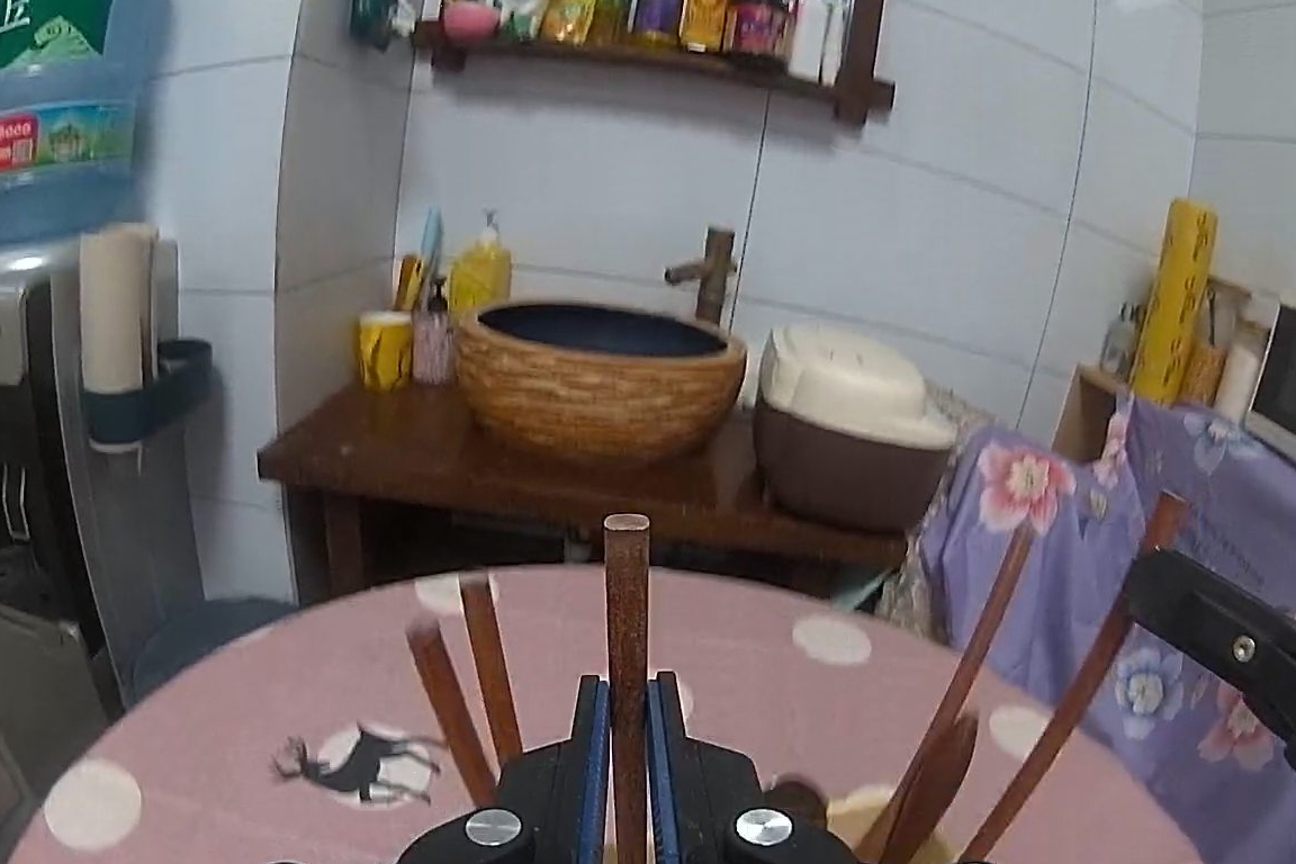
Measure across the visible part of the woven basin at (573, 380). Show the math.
True span ≈ 34.1 cm
Edge pixels: (457, 363), (734, 403)
Span in pixels = √((734 − 457)² + (403 − 363)²) = 280 px
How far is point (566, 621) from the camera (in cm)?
54.3
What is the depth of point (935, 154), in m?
0.967
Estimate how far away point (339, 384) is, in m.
0.961
